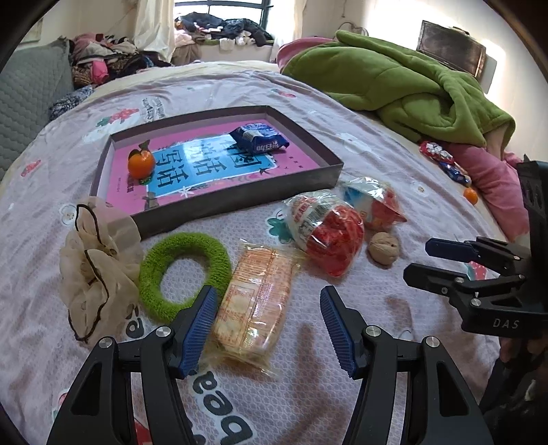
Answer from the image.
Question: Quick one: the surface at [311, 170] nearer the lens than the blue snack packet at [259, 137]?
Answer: Yes

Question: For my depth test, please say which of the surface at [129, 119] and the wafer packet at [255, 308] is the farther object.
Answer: Out of the surface at [129, 119] and the wafer packet at [255, 308], the one further from the camera is the surface at [129, 119].

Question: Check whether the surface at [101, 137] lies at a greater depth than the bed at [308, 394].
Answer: Yes

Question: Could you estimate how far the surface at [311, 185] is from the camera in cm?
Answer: Measured from the camera, the surface at [311, 185] is 24.0 centimeters away.

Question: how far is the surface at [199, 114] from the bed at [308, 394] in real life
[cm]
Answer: Between the bed at [308, 394] and the surface at [199, 114], the distance is 40.2 centimeters.

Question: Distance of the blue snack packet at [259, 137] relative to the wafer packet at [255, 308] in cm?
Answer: The 3D distance between the wafer packet at [255, 308] and the blue snack packet at [259, 137] comes to 22.8 centimeters.

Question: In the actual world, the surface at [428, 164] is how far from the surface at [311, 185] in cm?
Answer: The Euclidean distance from the surface at [428, 164] to the surface at [311, 185] measures 36.8 centimeters.

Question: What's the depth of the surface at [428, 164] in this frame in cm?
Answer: The z-distance from the camera to the surface at [428, 164] is 37.7 centimeters.

